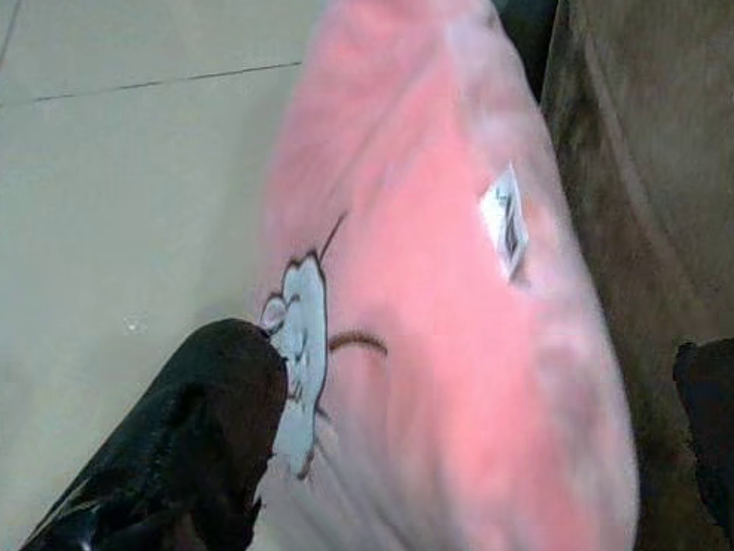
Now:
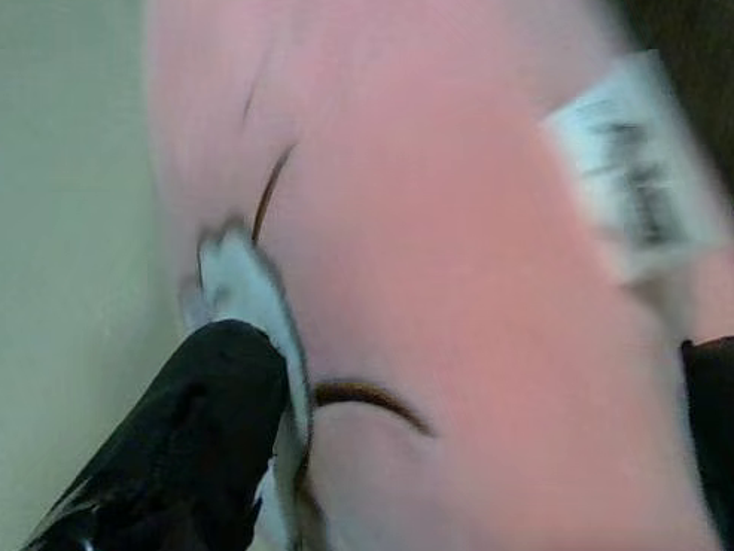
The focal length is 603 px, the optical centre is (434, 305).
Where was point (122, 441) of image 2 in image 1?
on the gripper
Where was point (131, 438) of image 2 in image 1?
on the gripper
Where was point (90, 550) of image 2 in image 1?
on the gripper
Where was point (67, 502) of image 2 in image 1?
on the gripper
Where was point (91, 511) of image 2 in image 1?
on the gripper
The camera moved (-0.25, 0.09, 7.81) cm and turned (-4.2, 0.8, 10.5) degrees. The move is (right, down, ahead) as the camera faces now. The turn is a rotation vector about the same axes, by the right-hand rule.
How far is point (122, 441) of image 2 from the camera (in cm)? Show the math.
Same point in image 1: it moves with the camera, so can't triangulate
Depth by eye ≈ 6.7 cm
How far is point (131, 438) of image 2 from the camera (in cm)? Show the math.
Same point in image 1: it moves with the camera, so can't triangulate
Depth by eye ≈ 6.7 cm
